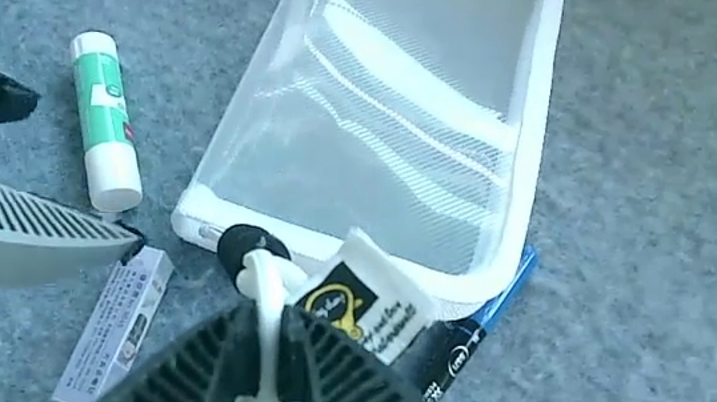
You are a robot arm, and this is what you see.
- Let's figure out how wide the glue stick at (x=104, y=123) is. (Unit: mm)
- 19 mm.
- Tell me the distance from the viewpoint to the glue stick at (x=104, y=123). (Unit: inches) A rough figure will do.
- 10 in.
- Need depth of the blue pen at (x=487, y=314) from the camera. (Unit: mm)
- 225 mm.
